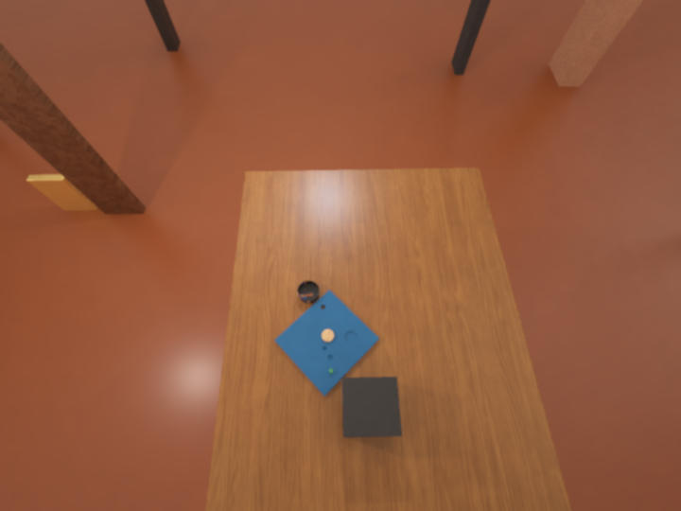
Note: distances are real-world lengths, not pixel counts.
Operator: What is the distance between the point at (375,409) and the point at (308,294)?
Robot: Around 0.325 metres.
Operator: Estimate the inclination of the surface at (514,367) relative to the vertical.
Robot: Around 90°.
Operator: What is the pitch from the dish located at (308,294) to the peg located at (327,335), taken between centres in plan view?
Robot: Around 0.124 metres.
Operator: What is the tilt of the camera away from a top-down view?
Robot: Around 26°.
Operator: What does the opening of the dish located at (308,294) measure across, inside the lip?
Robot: Around 0.054 metres.
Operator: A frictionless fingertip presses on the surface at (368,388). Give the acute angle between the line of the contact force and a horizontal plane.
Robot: Around 90°.
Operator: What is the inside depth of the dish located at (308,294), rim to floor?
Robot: Around 0.020 metres.
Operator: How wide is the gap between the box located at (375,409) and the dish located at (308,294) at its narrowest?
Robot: Around 0.206 metres.
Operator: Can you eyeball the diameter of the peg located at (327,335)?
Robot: Around 0.029 metres.
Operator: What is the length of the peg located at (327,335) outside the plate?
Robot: Around 0.006 metres.
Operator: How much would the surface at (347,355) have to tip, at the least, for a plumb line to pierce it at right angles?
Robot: Around 0°.
